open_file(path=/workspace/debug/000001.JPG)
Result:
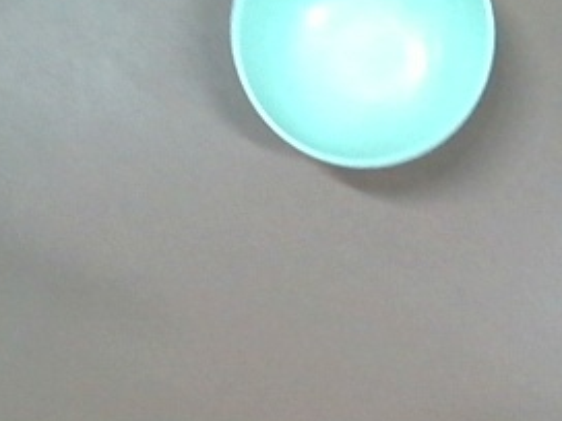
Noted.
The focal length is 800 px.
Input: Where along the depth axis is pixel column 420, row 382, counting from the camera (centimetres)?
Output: 46.9 cm
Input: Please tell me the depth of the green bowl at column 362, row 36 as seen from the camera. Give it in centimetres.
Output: 46.8 cm
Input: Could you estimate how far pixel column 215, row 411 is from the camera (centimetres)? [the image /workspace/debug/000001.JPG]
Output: 48.2 cm
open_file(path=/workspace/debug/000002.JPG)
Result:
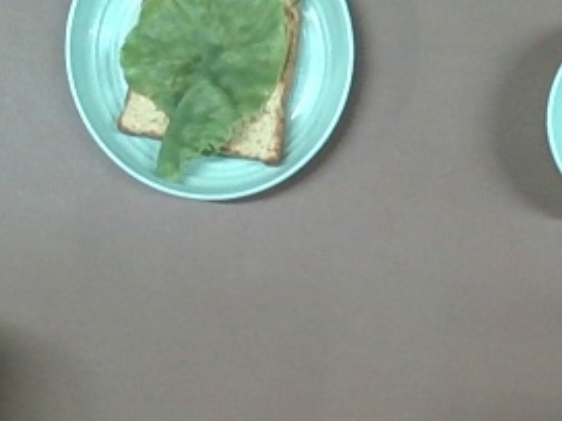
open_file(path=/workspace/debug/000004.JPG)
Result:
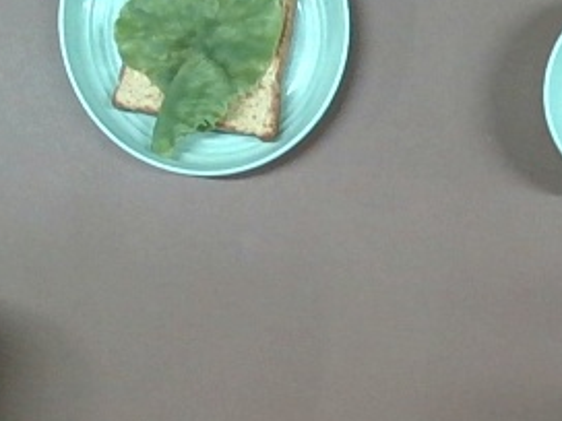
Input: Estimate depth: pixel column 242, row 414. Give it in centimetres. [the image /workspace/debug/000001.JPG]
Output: 48.0 cm
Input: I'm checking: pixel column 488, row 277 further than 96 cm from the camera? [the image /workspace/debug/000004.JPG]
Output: no
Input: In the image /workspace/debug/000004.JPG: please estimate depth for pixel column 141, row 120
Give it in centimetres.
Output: 59.2 cm
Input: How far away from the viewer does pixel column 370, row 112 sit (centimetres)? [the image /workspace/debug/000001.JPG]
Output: 46.2 cm
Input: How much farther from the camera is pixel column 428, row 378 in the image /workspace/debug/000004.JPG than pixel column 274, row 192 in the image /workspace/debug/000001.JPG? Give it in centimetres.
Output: 9.5 cm
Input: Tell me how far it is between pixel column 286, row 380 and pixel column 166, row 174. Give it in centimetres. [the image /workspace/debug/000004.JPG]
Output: 17.5 cm
